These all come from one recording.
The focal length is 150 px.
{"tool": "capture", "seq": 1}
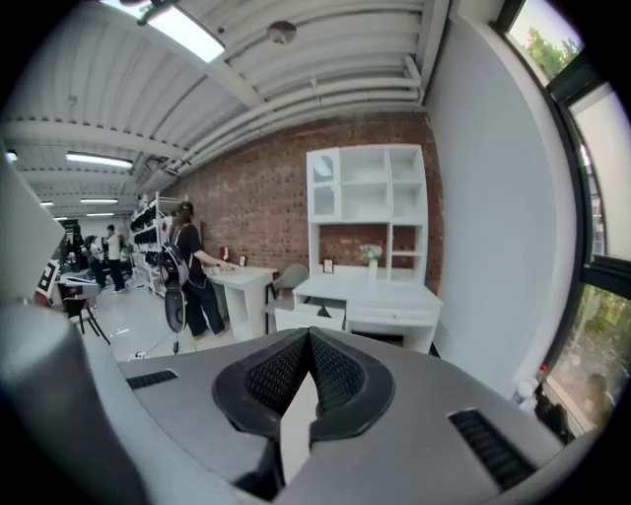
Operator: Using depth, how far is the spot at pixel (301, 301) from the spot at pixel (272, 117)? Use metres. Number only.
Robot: 1.97
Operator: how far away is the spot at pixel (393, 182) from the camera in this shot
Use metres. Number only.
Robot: 1.06
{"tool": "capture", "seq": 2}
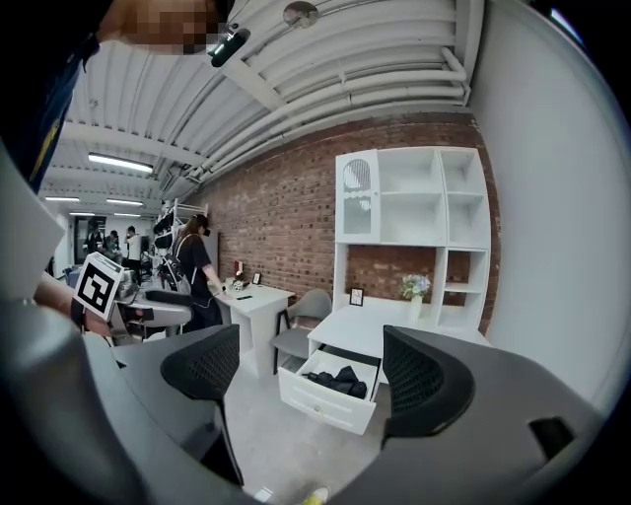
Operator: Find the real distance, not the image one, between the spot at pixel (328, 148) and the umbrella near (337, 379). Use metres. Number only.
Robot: 1.84
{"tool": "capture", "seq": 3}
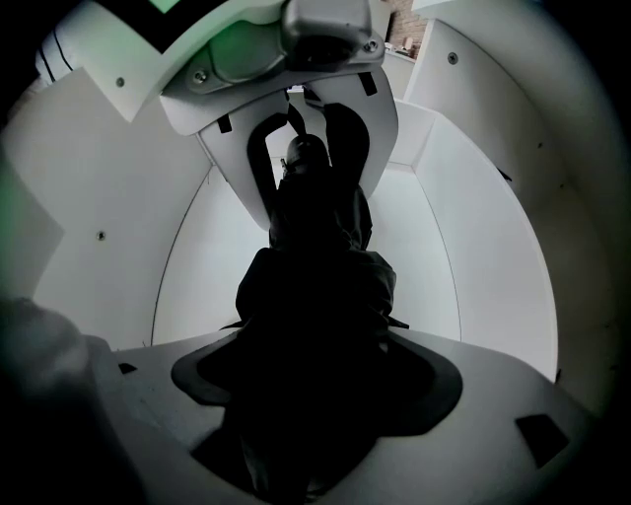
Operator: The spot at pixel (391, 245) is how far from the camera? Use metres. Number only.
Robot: 0.13
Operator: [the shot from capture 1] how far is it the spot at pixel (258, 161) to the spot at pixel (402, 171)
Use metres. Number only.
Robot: 1.73
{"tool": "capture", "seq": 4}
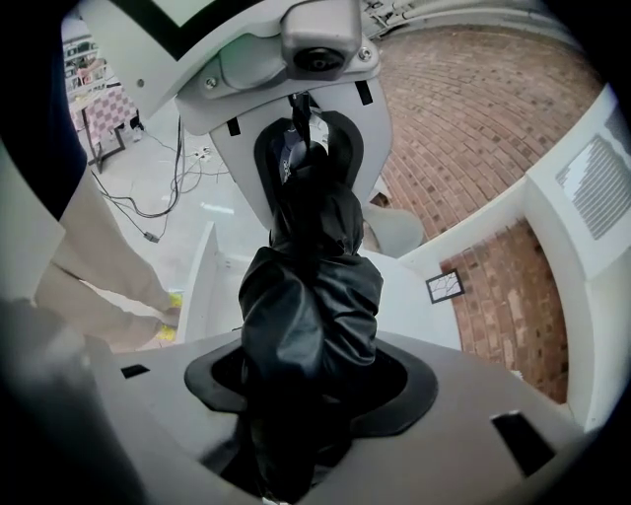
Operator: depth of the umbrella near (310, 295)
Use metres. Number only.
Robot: 0.07
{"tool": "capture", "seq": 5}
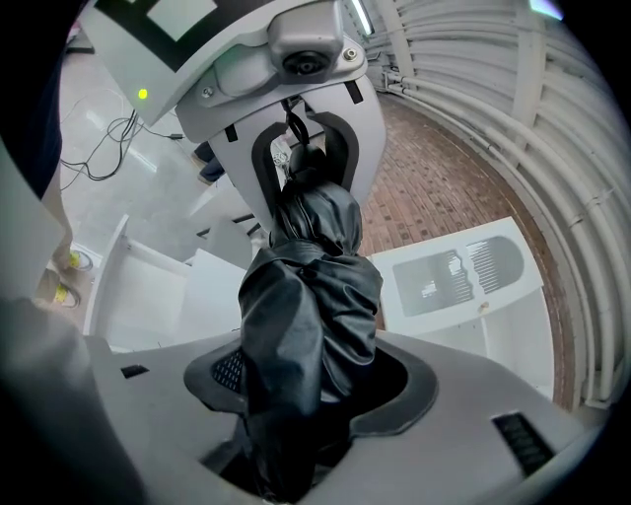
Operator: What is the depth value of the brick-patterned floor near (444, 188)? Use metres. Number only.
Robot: 0.80
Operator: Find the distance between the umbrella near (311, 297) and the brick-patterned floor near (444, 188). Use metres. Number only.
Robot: 1.26
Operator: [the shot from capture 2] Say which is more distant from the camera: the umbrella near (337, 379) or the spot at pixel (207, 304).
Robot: spot at pixel (207, 304)
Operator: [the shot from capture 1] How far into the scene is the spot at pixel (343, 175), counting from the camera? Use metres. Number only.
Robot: 1.30
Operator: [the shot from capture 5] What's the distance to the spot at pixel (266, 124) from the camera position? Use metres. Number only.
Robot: 0.06
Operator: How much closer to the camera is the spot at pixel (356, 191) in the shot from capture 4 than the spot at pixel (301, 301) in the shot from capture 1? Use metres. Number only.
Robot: 1.03
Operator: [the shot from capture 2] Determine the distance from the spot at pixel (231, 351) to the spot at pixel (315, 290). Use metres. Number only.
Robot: 1.39
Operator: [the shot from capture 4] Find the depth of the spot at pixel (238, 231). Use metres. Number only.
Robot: 1.07
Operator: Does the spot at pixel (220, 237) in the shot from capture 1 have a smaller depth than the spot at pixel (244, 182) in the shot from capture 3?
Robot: no
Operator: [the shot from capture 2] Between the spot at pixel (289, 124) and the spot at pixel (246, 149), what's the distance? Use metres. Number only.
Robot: 0.70
